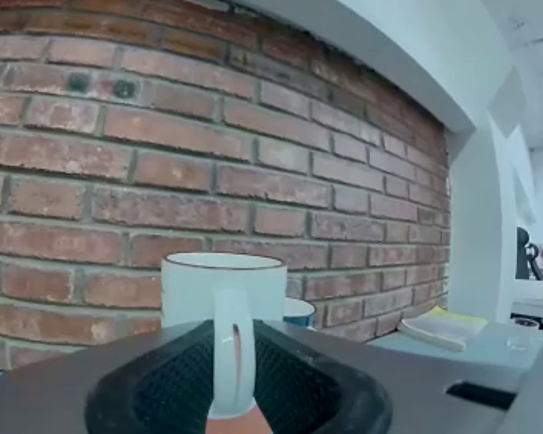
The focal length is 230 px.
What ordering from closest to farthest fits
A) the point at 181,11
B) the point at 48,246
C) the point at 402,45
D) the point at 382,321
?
the point at 48,246 < the point at 181,11 < the point at 402,45 < the point at 382,321

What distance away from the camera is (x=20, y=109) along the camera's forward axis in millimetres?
187

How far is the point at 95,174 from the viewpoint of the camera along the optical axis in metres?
0.25

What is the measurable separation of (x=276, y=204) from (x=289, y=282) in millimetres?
137

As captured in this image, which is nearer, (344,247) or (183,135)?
(183,135)

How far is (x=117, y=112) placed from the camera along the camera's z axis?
0.26 metres

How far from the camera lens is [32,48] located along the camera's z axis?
0.609 feet

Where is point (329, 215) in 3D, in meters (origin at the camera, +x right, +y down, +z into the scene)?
(0.112, -0.003, 0.454)

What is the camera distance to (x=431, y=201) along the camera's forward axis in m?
0.70

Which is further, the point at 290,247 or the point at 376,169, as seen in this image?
the point at 376,169

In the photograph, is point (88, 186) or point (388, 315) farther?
point (388, 315)

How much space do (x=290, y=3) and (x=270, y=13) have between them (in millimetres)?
70

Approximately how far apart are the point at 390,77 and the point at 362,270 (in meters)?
0.49

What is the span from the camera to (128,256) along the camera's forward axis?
0.880ft

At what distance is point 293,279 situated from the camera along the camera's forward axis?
0.40 metres

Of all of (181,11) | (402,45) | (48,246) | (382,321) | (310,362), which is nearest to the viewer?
(310,362)

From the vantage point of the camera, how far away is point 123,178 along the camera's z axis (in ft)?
0.88

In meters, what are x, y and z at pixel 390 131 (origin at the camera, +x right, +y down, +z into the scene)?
(0.328, -0.228, 0.594)

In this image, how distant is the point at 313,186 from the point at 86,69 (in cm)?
42.9

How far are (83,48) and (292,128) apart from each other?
0.38 m

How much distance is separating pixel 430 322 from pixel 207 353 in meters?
0.72

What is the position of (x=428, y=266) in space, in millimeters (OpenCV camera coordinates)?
(498, 153, 680)

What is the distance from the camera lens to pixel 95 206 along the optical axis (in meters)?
0.25
